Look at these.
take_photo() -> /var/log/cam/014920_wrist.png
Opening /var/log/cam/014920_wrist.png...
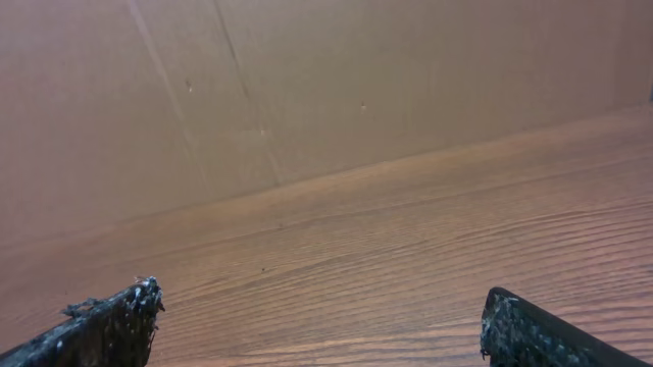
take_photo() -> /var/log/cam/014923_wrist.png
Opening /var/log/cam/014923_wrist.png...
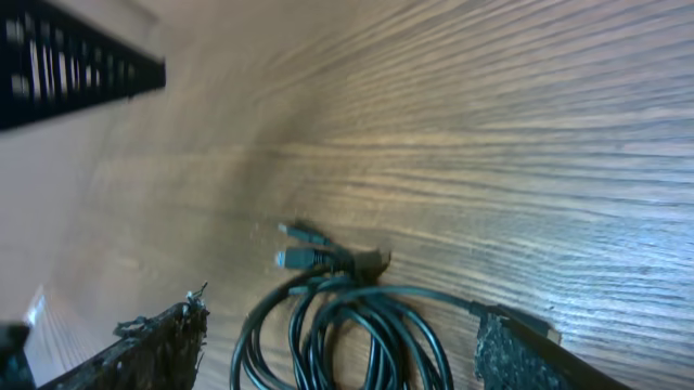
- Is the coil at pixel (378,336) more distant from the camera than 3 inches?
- yes
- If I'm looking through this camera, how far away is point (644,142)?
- Along the camera's viewing axis, point (644,142) is 6.3 inches out.
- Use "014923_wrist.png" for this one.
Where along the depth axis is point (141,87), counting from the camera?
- Point (141,87) appears at a camera distance of 7.2 inches.
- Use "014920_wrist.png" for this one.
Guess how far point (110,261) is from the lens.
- The z-distance from the camera to point (110,261) is 22.4 inches.
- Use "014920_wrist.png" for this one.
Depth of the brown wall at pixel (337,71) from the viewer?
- The photo places the brown wall at pixel (337,71) at a depth of 22.4 inches.
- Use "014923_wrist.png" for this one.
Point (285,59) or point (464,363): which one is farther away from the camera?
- Comparing point (464,363) and point (285,59), the more distant object is point (285,59).
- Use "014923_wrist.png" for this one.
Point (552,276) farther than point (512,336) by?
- The offset in depth of point (552,276) relative to point (512,336) is 3.6 inches.
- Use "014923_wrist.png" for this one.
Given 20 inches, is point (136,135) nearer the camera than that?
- no
